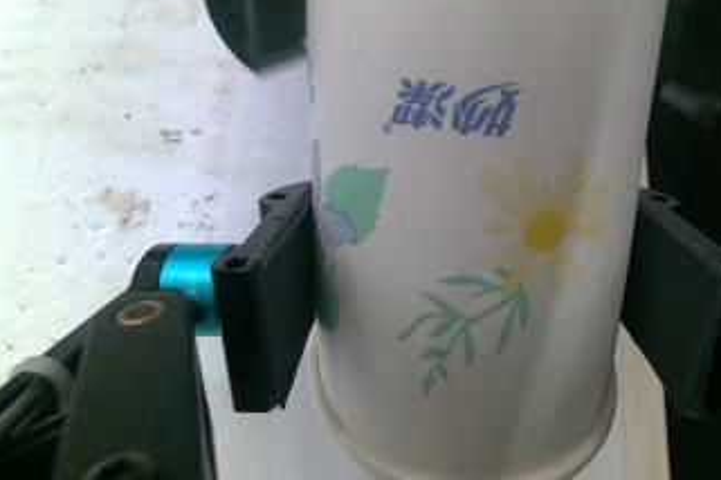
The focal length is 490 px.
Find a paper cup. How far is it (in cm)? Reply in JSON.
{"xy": [472, 198], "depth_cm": 5.8}
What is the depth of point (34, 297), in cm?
17.4
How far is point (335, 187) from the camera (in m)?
0.066
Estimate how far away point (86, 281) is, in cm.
17.4
